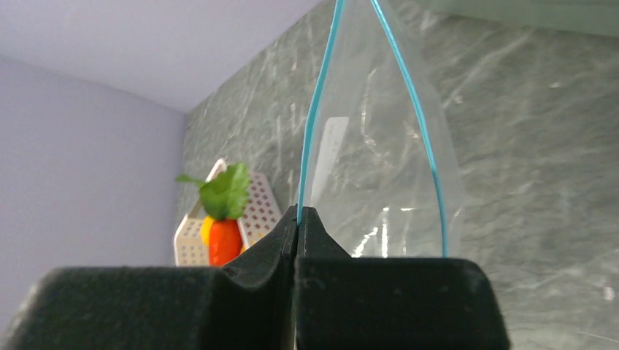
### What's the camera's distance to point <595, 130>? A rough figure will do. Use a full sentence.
The camera is separated from point <595, 130> by 0.22 meters.

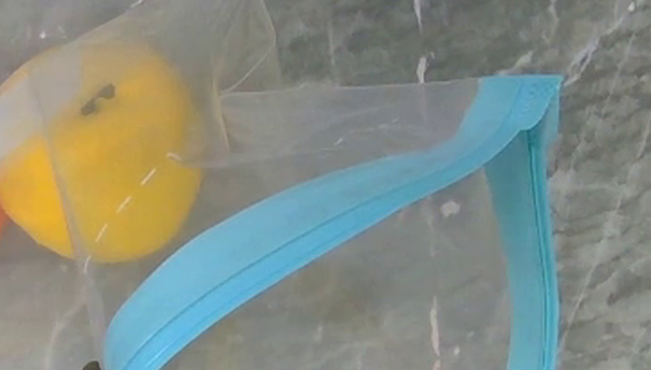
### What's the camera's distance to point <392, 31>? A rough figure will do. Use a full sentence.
The camera is separated from point <392, 31> by 0.34 meters.

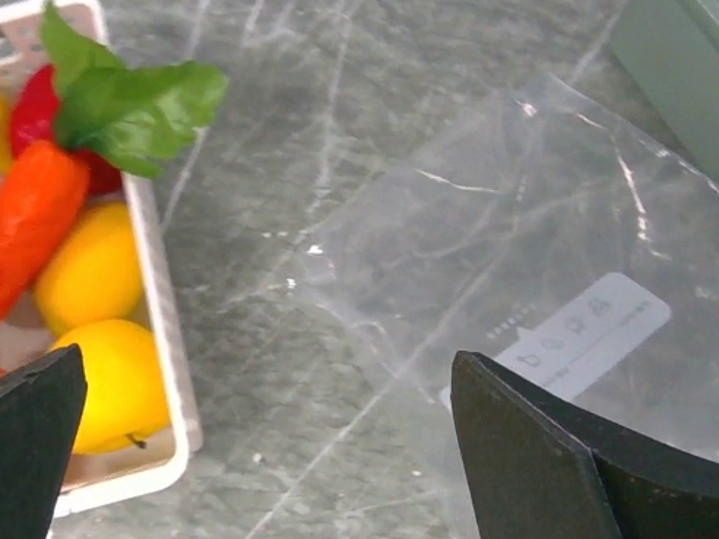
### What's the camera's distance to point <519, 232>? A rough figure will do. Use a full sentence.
The camera is separated from point <519, 232> by 0.43 meters.

